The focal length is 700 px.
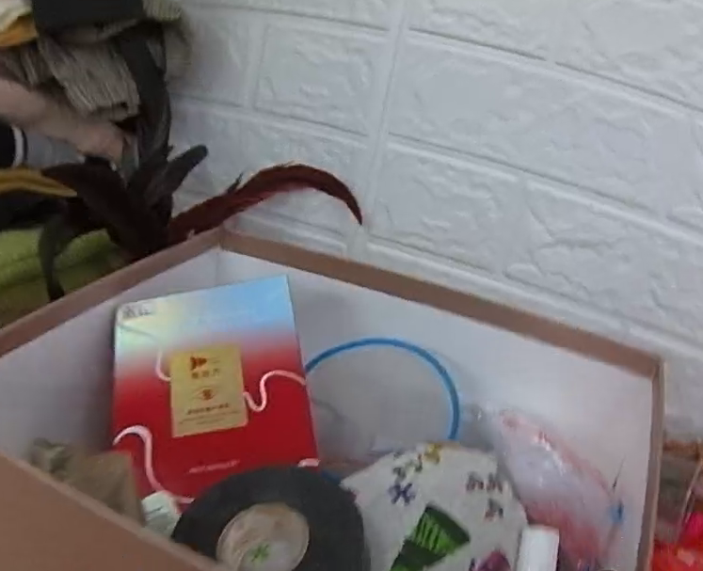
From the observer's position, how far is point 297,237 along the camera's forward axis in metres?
0.53

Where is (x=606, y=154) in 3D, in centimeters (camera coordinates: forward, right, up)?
(43.5, 16.5, 9.0)

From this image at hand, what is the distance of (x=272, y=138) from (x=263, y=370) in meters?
0.23

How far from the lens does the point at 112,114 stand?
1.510 ft

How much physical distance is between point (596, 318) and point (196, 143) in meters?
0.33

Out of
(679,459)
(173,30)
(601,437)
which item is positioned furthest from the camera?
(173,30)

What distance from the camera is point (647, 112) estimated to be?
1.366 feet

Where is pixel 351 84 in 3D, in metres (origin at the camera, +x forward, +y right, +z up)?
(0.485, 0.000, 0.144)

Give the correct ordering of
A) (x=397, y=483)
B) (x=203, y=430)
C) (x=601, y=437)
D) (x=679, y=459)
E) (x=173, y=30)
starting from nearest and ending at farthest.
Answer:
(x=397, y=483)
(x=203, y=430)
(x=601, y=437)
(x=679, y=459)
(x=173, y=30)

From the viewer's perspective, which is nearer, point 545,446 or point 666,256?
point 545,446

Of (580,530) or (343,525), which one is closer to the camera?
(343,525)

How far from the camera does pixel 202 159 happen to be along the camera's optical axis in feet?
1.64

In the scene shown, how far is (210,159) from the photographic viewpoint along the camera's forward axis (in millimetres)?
541

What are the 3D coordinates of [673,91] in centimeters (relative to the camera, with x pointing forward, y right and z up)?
(40.6, 20.2, 13.1)

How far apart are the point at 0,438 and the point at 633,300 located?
1.308ft

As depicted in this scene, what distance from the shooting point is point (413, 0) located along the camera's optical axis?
1.483ft

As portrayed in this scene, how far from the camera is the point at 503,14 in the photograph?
433 millimetres

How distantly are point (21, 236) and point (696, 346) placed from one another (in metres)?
0.46

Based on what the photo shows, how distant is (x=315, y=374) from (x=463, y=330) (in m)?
0.09

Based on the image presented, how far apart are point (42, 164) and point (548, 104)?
0.34 metres

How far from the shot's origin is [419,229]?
49.8cm

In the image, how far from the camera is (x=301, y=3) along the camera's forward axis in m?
0.48

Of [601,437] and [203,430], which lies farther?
[601,437]
